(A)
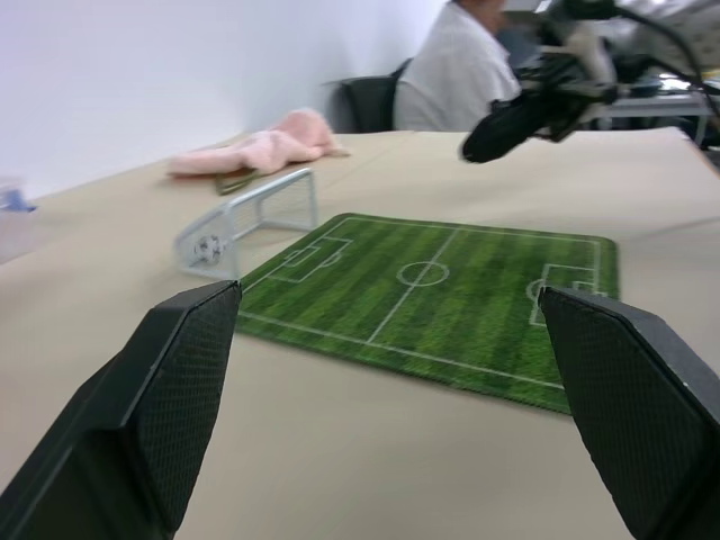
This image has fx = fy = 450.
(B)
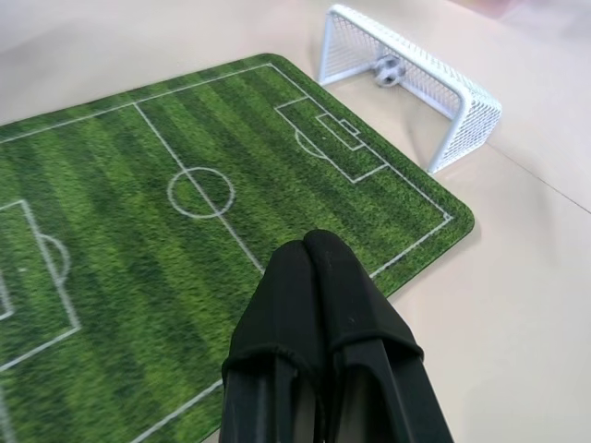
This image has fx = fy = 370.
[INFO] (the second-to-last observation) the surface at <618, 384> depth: 7.2cm.
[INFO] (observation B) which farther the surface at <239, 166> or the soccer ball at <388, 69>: The soccer ball at <388, 69>.
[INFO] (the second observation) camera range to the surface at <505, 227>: 20.5cm.
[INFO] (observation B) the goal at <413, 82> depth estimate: 28.7cm.
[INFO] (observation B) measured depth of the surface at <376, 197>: 20.8cm.
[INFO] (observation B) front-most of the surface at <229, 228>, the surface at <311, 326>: The surface at <311, 326>.
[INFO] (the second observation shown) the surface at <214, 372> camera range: 14.2cm.
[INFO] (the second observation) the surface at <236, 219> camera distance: 19.0cm.
